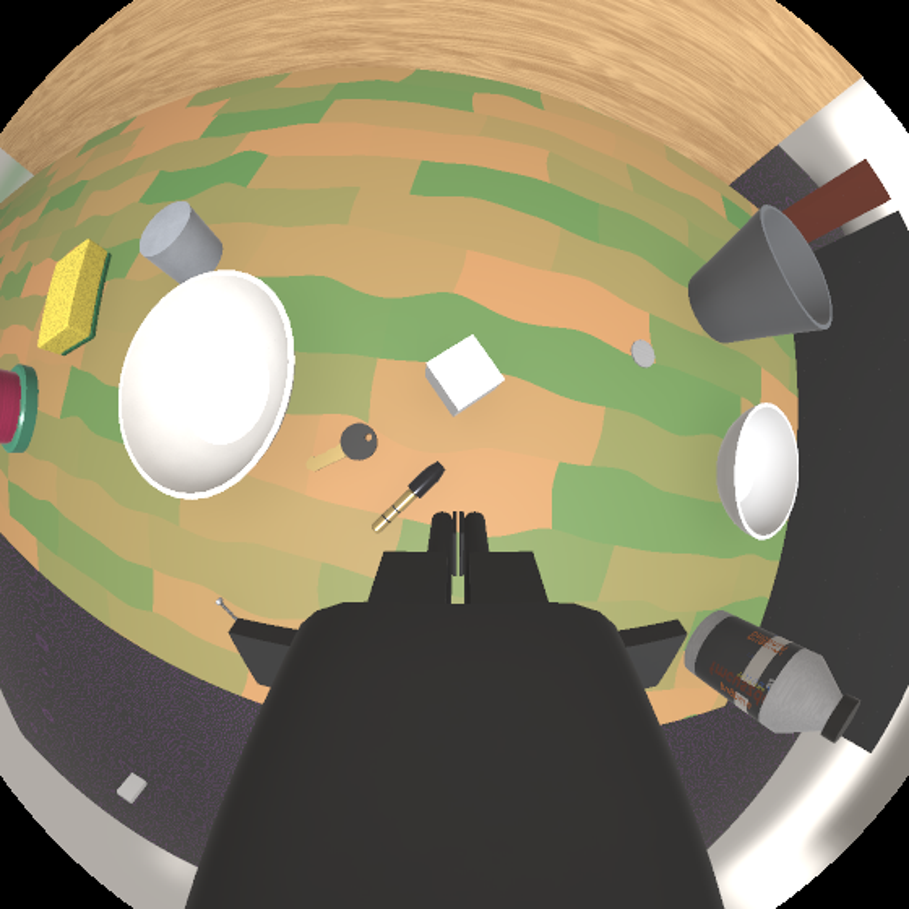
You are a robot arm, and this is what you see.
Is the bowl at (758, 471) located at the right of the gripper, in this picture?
yes
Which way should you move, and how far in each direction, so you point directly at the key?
left 5.9 centimeters and up 1.1 centimeters
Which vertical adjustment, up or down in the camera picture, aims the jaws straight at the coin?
up
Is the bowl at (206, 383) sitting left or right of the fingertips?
left
